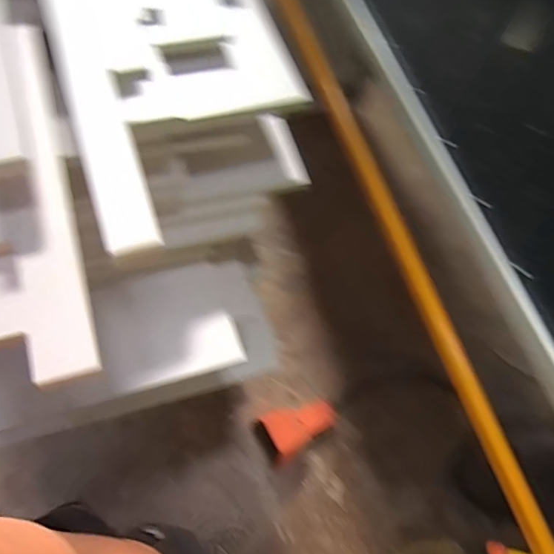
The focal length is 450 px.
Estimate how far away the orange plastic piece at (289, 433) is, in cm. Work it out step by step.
Edges: (260, 446), (332, 407)
True size ≈ 25.9 cm
Size in the image = sqrt((332 - 260)^2 + (446 - 407)^2) = 82 px
Distance from the camera = focal length * true size / size in the image = 450 * 25.9 / 82 = 142.1 cm
